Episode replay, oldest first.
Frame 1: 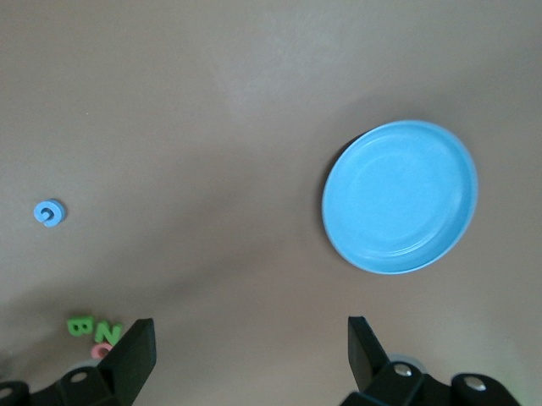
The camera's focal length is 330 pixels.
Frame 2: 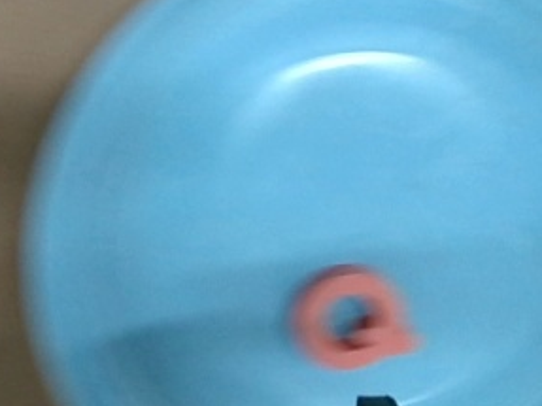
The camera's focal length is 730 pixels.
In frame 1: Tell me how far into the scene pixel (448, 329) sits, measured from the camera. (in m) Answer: About 0.494 m.
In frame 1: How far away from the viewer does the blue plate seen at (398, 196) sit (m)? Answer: About 0.429 m.
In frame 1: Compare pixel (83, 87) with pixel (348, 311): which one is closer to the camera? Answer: Pixel (83, 87).
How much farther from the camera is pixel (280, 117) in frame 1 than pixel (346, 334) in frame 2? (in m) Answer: 0.158 m.
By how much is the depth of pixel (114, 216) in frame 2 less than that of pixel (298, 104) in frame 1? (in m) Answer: 0.183 m.
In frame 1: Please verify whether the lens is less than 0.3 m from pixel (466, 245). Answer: No.
